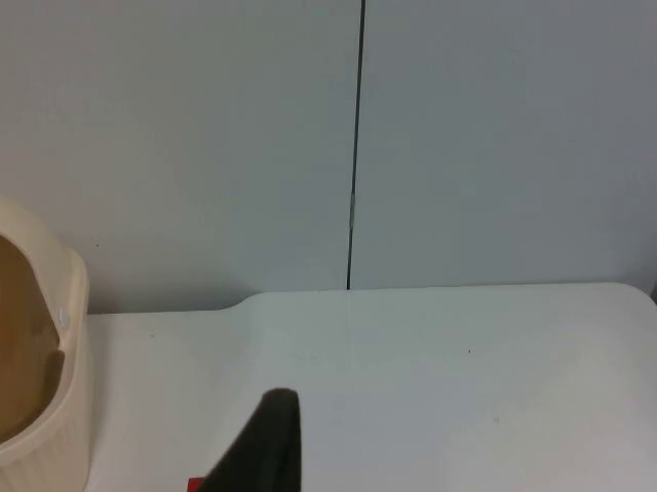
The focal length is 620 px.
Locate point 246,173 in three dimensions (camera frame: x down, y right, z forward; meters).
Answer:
(-0.090, -0.080, 0.623)

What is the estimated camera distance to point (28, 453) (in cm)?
44.6

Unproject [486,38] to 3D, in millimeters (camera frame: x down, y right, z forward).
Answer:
(-196, 138, 548)

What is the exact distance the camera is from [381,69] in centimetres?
55.9

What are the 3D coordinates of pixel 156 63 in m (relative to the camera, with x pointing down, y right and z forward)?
(-0.172, -0.146, 0.540)

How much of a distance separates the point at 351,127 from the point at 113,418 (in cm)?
36.5

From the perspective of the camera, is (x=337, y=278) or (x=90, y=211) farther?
(x=337, y=278)

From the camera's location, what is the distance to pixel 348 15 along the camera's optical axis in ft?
1.72

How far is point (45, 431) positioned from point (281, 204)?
311 mm

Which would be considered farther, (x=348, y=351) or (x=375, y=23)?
(x=348, y=351)

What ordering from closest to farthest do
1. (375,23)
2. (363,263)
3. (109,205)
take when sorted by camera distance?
1. (375,23)
2. (109,205)
3. (363,263)

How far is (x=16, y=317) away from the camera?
469 millimetres

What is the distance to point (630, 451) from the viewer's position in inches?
23.29

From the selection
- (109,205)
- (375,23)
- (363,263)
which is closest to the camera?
(375,23)

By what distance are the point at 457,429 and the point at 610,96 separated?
1.150ft

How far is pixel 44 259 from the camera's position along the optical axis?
509 mm

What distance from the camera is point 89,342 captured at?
693 millimetres

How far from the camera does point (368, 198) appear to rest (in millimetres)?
658

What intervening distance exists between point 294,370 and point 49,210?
297mm

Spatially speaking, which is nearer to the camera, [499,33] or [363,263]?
[499,33]

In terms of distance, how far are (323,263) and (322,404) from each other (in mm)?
167

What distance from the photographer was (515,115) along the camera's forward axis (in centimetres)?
60.3

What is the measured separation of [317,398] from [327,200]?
8.07 inches
